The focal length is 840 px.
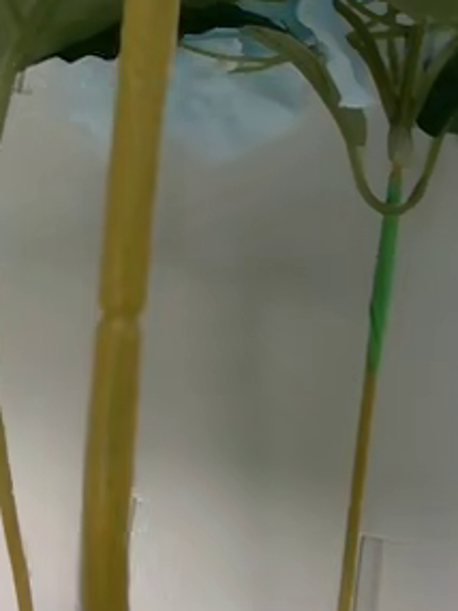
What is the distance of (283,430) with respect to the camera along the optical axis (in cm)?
21.2

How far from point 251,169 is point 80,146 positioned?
4.7 cm

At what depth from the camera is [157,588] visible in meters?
0.206

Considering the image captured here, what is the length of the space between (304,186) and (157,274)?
45mm

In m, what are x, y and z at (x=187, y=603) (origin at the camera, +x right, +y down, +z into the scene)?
(-0.010, 0.072, 0.206)

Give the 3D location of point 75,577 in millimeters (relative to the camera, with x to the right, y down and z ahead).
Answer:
(-38, 67, 207)

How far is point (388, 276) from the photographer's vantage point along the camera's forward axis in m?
0.217

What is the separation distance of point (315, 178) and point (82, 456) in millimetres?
94

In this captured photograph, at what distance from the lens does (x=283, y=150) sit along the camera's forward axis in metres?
0.224

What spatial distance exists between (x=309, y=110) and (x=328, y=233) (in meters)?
0.034

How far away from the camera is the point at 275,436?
0.694 ft

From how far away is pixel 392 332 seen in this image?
0.215 m

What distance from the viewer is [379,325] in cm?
21.5

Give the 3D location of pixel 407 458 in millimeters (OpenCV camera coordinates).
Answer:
(43, 37, 210)

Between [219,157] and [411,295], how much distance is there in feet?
0.200

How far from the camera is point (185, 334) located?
0.709 feet

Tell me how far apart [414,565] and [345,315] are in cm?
6.1

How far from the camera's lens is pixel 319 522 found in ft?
0.682
